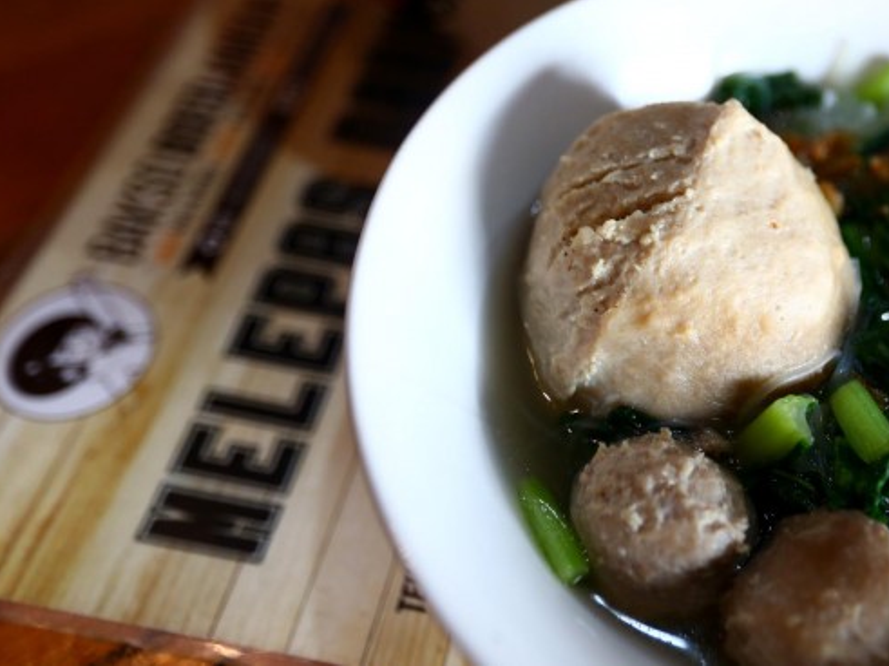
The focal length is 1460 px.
110 mm of clearance, enough for the large meatball at (681, 268)?
Answer:
Yes.
camera to the large meatball at (681, 268) distance pls
Report lengths in mm. Just the number.
Answer:
285
